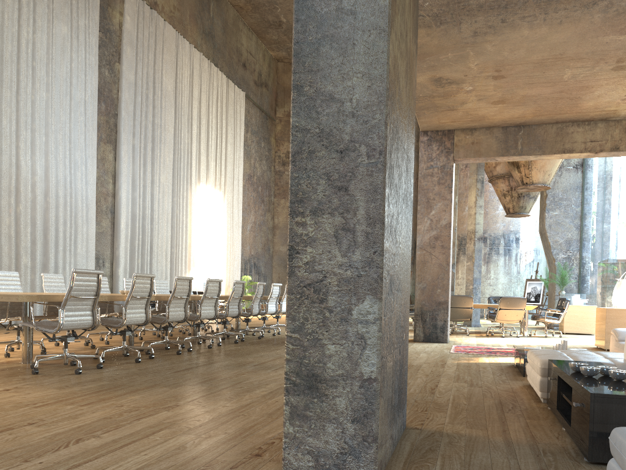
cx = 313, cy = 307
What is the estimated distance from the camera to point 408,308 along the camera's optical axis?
3.37m

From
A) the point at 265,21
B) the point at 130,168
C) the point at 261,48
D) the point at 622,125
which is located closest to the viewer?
the point at 622,125

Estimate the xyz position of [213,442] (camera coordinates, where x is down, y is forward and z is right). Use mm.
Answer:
(745, 2982, -551)

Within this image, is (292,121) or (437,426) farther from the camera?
(437,426)

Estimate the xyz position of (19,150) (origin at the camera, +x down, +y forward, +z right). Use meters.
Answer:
(-3.16, 10.80, -5.90)

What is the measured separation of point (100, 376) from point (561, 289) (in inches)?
510

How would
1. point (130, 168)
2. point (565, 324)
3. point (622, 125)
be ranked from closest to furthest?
1. point (622, 125)
2. point (565, 324)
3. point (130, 168)

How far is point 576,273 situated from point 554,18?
418 inches

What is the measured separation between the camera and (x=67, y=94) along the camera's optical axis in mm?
11986

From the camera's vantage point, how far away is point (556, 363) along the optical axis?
3.94 m

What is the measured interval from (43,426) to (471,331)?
1164 centimetres

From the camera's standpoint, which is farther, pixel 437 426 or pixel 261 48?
pixel 261 48

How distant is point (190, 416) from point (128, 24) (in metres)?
13.8

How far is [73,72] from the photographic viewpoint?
12.1 m

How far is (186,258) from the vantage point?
17177mm

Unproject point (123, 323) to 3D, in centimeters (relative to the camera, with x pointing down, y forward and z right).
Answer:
(18, 602, -213)

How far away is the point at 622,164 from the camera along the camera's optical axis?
15977 millimetres

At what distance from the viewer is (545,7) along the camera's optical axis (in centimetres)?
555

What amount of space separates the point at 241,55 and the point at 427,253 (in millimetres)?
15202

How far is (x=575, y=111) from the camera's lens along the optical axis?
28.1ft

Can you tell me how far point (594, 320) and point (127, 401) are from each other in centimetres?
1226

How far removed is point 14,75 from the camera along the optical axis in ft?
34.8

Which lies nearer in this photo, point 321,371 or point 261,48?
point 321,371
